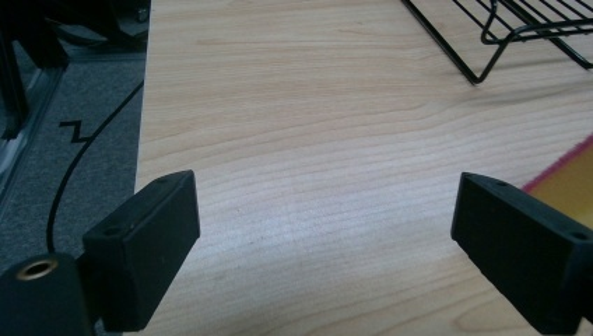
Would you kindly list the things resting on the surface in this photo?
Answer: Black wire rack, yellow item with a pinkish edge
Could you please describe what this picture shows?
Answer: A gripper is held over a light wood-grain tabletop with a black wire rack at the top right, a yellow item with a pinkish edge at the right, and a grey floor with a dark cable at the left.
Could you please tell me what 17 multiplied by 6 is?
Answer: 102
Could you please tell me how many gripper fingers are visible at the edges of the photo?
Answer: Two
What's the distance from my viewpoint to the spot at (571, 182)? Tell me briefly.
Answer: 0.111 m, roughly.
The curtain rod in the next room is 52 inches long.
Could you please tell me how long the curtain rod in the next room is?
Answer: The curtain rod is 52 inches long.
